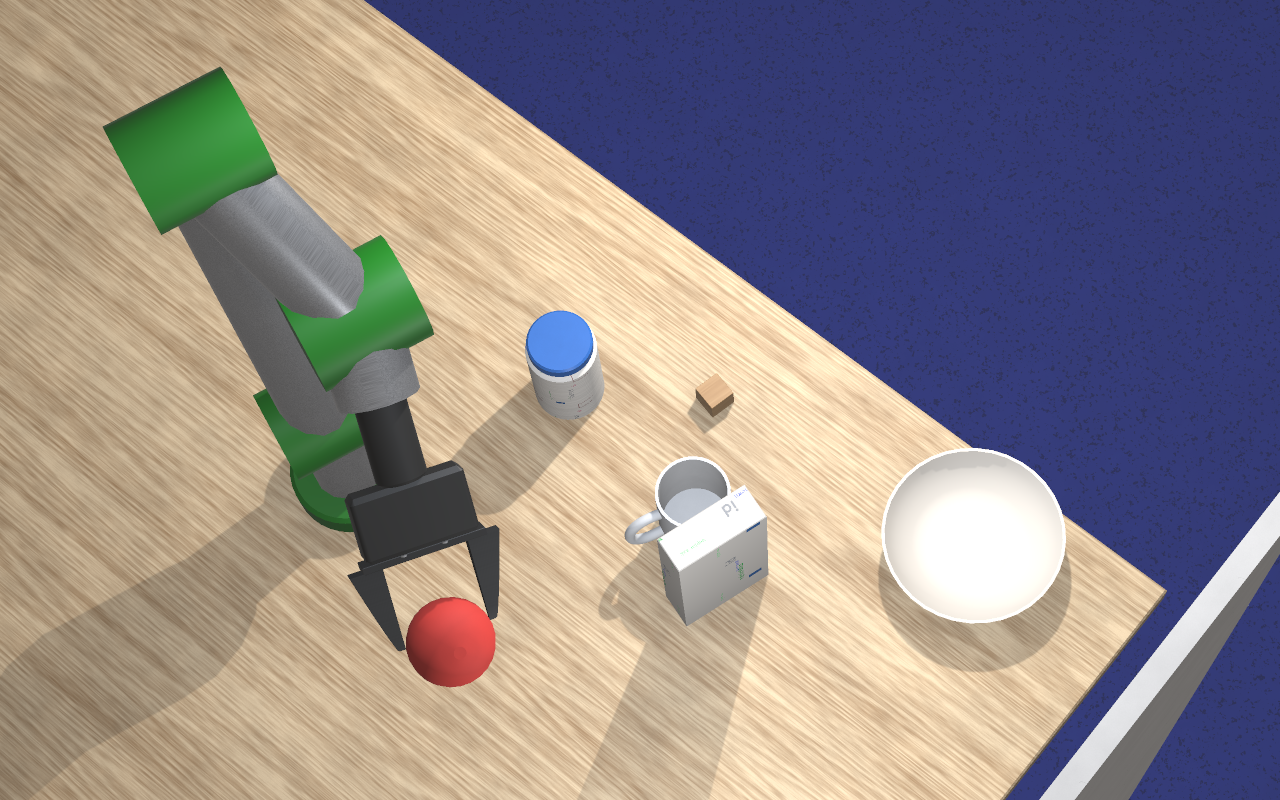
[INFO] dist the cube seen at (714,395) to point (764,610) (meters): 0.2
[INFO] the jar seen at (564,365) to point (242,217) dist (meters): 0.6
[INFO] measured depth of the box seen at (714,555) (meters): 2.3
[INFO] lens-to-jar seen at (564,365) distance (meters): 2.4
